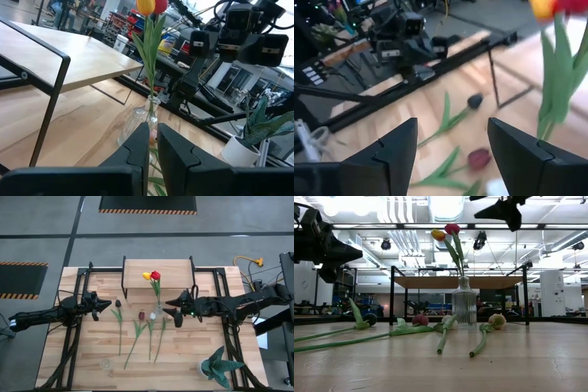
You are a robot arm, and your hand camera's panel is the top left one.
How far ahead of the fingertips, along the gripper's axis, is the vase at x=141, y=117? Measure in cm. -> 25.7
